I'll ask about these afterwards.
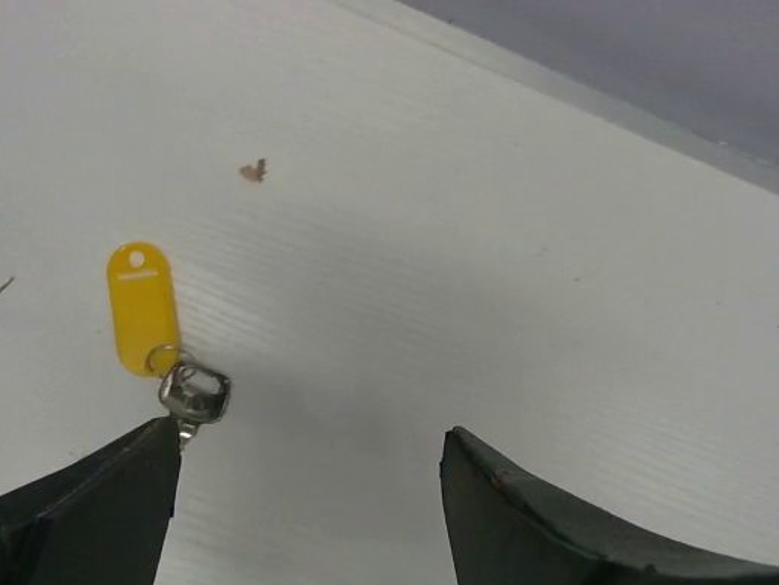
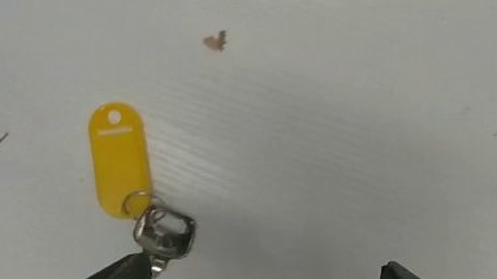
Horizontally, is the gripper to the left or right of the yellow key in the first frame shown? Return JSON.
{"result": "right"}

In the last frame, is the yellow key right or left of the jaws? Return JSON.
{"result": "left"}

